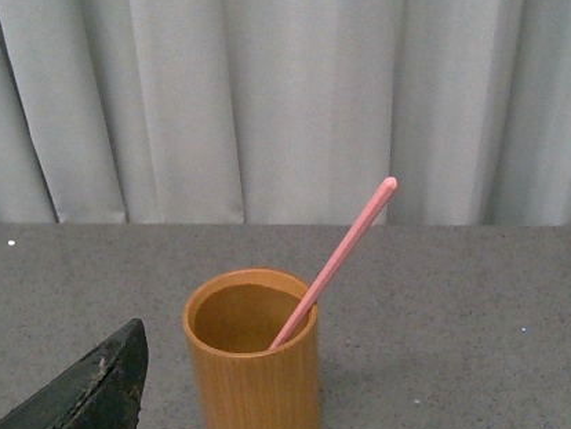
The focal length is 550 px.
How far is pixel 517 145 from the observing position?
631mm

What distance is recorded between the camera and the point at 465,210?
0.64 m

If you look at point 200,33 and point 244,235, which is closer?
point 200,33

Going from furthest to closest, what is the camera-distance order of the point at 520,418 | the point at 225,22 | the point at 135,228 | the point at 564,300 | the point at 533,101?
the point at 135,228 > the point at 533,101 > the point at 225,22 > the point at 564,300 > the point at 520,418

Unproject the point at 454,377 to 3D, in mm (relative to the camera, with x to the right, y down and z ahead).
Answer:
(139, 134, 443)

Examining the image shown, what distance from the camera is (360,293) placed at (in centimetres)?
53.8

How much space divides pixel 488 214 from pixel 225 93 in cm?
35.9

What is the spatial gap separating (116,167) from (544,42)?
0.49 meters

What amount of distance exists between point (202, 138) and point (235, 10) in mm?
136

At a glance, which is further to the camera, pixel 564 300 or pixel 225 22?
pixel 225 22

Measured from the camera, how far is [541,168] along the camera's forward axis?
0.62 metres

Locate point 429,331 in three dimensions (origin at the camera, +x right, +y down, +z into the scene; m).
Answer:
(0.130, 0.105, 0.487)

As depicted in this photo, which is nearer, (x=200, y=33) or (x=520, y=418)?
(x=520, y=418)

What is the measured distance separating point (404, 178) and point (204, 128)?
0.784 feet

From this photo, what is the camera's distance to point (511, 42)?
557 mm

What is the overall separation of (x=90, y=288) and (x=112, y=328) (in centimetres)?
6.8

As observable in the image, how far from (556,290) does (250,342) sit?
328mm

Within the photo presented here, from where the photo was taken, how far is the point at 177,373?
1.506ft

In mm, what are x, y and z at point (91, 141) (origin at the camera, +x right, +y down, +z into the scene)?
(-208, -79, 604)

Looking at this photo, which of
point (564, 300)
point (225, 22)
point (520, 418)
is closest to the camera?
point (520, 418)

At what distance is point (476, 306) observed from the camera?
0.51m

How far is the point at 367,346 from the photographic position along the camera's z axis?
1.561 feet

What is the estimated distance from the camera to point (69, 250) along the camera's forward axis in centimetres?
61.6
